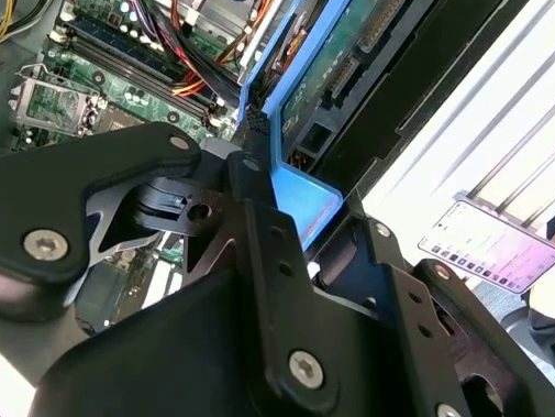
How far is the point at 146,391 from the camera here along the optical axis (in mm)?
56

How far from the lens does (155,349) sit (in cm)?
6.1

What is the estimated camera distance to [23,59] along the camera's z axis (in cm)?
36.4

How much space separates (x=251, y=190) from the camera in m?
0.104

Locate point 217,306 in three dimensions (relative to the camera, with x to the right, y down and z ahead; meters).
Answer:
(-0.010, 0.016, 0.073)

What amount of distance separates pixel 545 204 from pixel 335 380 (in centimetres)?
50.6

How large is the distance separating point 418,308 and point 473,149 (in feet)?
1.314

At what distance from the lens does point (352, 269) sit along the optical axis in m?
0.118

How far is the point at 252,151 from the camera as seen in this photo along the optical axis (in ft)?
0.419

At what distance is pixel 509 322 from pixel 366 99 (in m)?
0.748

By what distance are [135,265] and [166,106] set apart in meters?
0.181

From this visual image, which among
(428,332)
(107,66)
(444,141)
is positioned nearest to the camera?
(428,332)

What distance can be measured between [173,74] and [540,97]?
34.2cm

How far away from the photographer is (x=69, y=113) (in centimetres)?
40.1

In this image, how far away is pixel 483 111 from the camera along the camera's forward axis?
422 mm

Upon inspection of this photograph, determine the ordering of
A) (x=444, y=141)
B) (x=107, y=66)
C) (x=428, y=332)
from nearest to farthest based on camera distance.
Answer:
1. (x=428, y=332)
2. (x=107, y=66)
3. (x=444, y=141)

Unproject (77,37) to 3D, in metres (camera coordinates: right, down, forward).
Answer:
(-0.171, -0.146, 0.357)

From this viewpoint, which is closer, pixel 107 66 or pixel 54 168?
pixel 54 168

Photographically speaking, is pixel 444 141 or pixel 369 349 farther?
pixel 444 141

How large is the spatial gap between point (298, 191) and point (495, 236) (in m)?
0.440

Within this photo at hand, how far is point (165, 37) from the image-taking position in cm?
31.5

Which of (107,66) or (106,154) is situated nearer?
(106,154)

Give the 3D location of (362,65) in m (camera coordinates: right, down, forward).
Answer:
(0.023, -0.039, 0.118)
